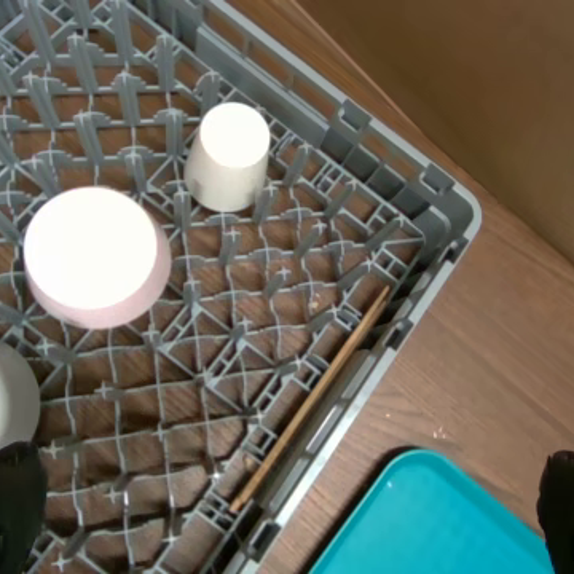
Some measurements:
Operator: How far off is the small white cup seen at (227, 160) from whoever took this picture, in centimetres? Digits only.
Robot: 41.8
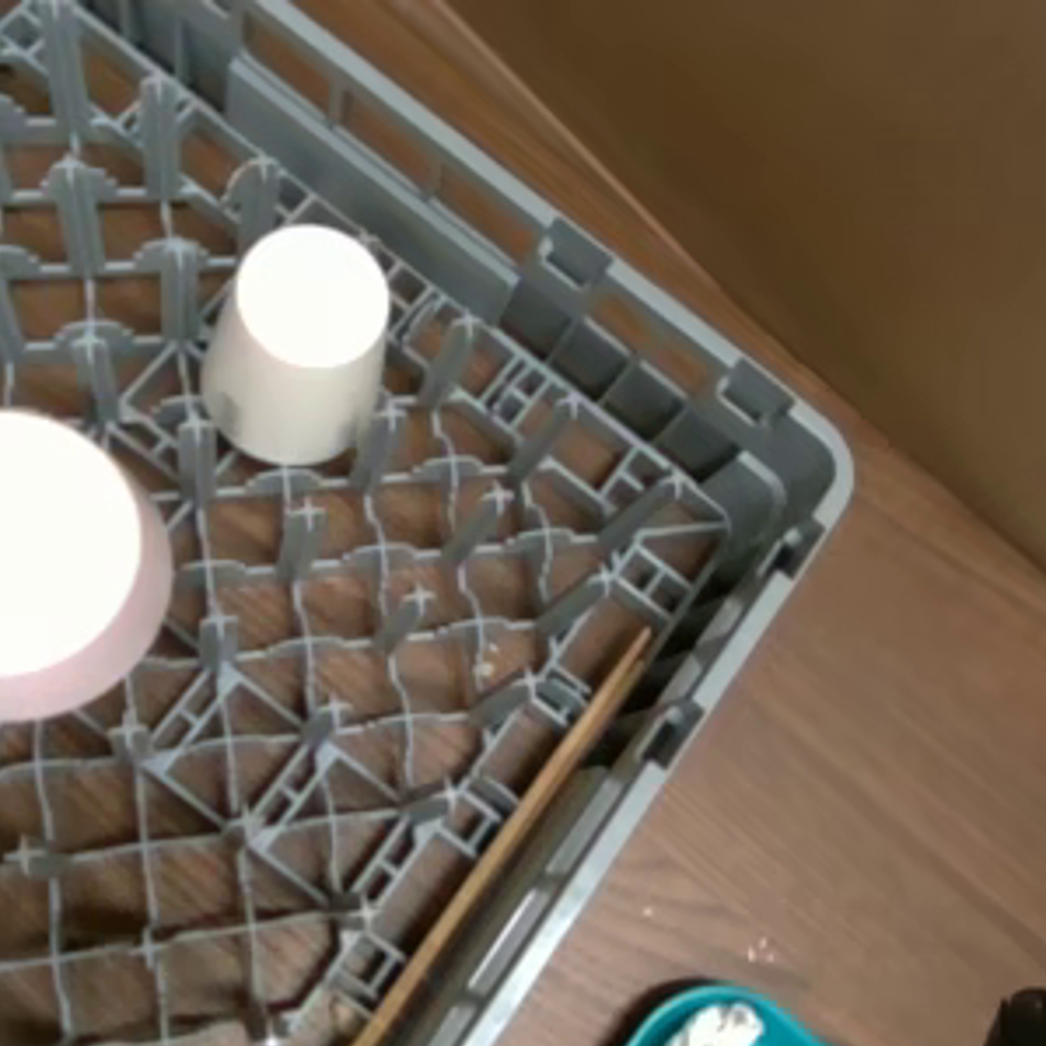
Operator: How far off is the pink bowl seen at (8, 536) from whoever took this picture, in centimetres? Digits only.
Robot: 40.1
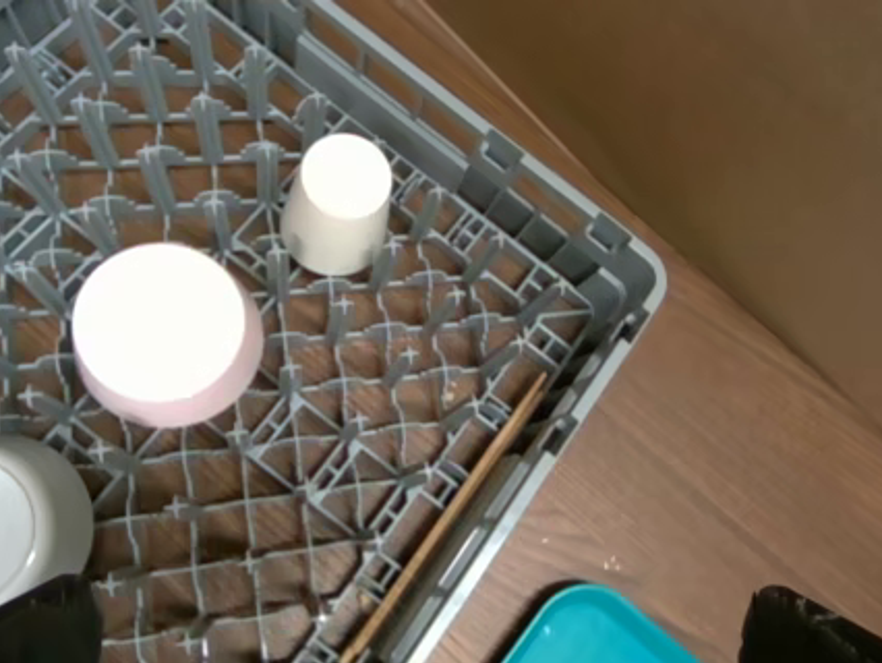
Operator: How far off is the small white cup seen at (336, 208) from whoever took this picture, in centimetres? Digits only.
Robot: 41.8
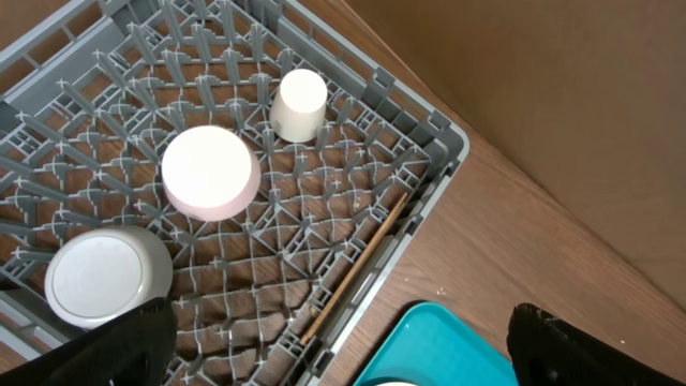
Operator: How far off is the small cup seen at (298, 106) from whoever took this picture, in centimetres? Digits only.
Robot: 41.8
